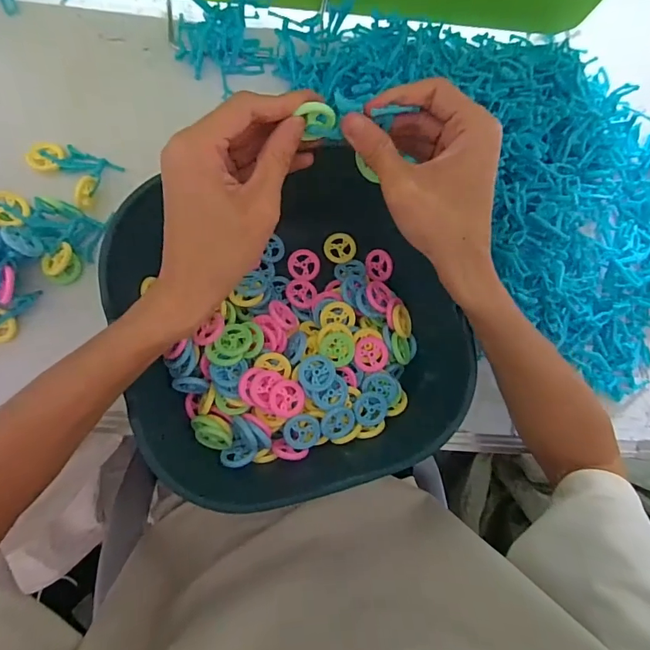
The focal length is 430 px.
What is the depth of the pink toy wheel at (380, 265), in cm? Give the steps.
Edge pixels: (379, 249), (379, 281)
Real size ≈ 3.0 cm
Size in the image = 281 - 249 = 32 px
Distance = focal length * real size / size in the image = 430 * 3.0 / 32 = 40.3 cm
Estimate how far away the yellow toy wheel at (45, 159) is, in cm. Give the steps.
Edge pixels: (25, 156), (66, 156)
Real size ≈ 3.6 cm
Size in the image = 66 - 25 = 41 px
Distance = focal length * real size / size in the image = 430 * 3.6 / 41 = 37.8 cm
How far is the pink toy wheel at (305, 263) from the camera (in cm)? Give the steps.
Edge pixels: (287, 265), (320, 265)
Real size ≈ 3.1 cm
Size in the image = 320 - 287 = 33 px
Distance = focal length * real size / size in the image = 430 * 3.1 / 33 = 40.4 cm
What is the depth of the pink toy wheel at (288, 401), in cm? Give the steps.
Edge pixels: (286, 379), (286, 419)
Real size ≈ 3.2 cm
Size in the image = 419 - 379 = 40 px
Distance = focal length * real size / size in the image = 430 * 3.2 / 40 = 34.4 cm
